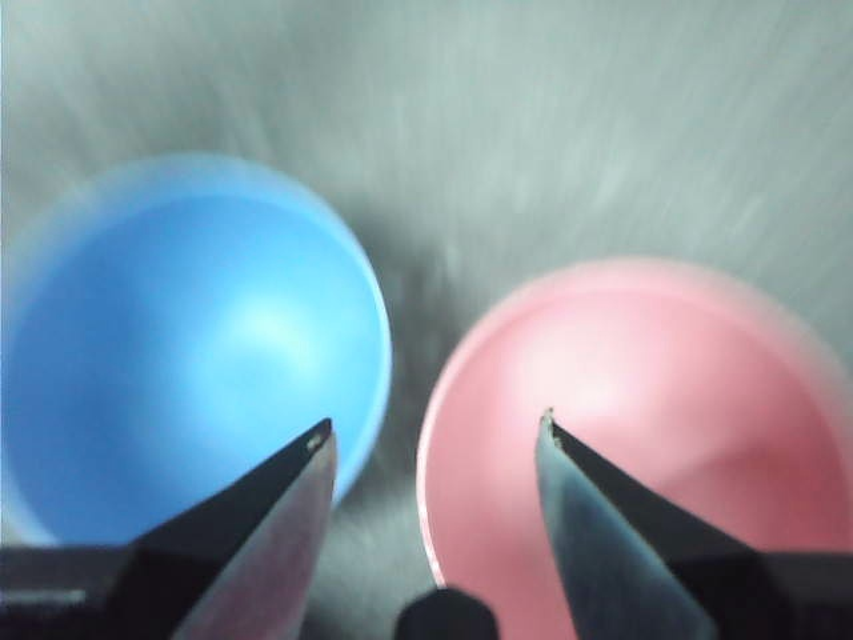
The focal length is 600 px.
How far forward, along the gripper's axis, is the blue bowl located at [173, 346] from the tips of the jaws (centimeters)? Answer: 12.8 cm.
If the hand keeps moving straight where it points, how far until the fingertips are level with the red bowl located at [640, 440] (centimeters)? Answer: 10.8 cm in the pointing direction.
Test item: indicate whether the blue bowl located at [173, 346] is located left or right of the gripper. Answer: Left for the blue bowl located at [173, 346].
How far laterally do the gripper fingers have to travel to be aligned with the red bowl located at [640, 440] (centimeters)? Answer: Maybe 8.8 cm right.
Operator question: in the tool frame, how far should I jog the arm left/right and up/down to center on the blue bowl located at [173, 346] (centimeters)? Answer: It's 11.5 cm left and 3.5 cm down in the gripper's frame.
